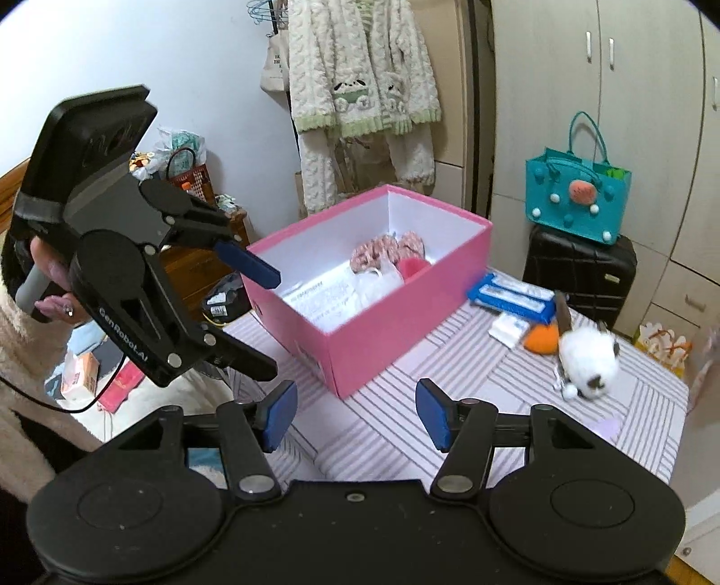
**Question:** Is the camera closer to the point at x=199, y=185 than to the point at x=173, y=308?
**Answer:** No.

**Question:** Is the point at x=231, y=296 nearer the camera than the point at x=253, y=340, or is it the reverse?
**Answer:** The point at x=253, y=340.

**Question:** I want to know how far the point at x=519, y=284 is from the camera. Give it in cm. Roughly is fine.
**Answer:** About 43 centimeters.

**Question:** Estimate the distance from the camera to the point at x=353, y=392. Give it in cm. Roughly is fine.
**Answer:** About 36 centimeters.

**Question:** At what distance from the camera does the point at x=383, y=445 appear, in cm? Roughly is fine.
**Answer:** About 31 centimeters.

